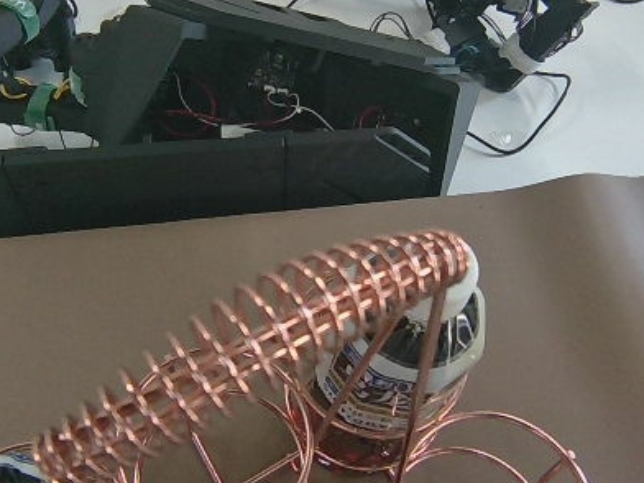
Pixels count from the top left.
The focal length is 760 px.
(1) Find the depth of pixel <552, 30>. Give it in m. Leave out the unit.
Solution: 0.683
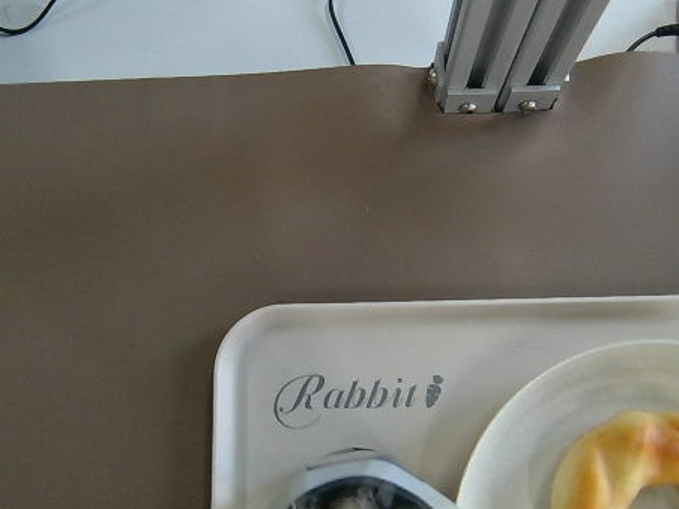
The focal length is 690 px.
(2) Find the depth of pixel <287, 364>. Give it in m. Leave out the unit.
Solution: 0.362
